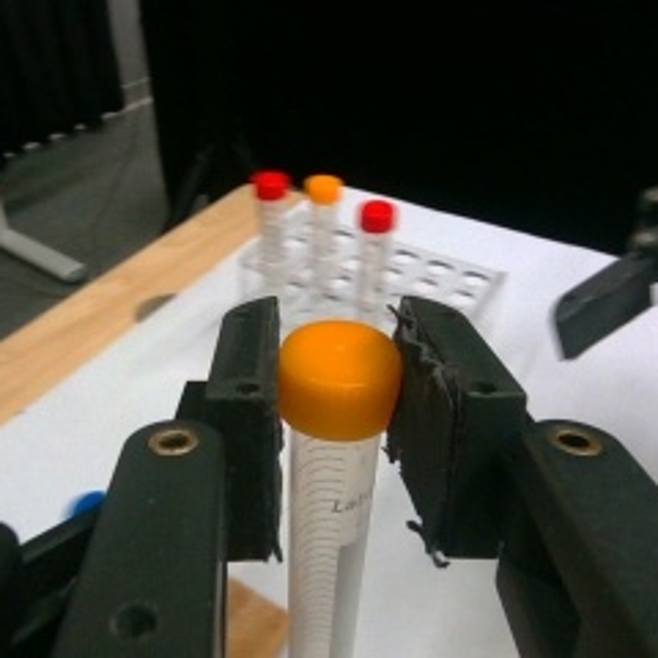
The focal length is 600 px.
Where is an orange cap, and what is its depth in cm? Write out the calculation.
Location: (341, 366)
Endpoints: (341, 322), (341, 440)
Span in pixels = 440 - 322 = 118 px
True span ~ 1.9 cm
Depth = focal length * true span / span in pixels = 600 * 1.9 / 118 = 9.7 cm
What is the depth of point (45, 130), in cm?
230.1
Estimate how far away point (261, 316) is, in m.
0.098
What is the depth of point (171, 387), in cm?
40.1
